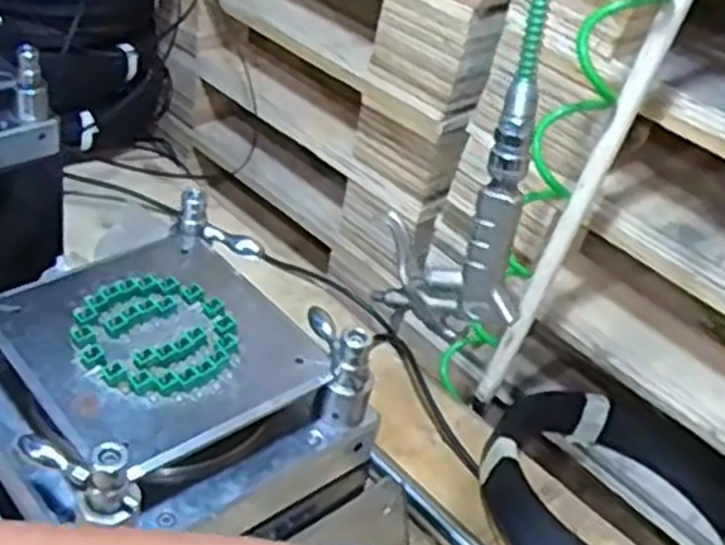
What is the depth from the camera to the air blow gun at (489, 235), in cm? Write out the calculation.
Edges: (516, 76), (484, 336)
Actual span across the view ≈ 16.1 cm
Apparent span = √((516 - 484)² + (336 - 76)²) = 262 px
Focal length ≈ 890 px
Distance = focal length · actual span / apparent span = 890 · 16.1 / 262 = 54.7 cm
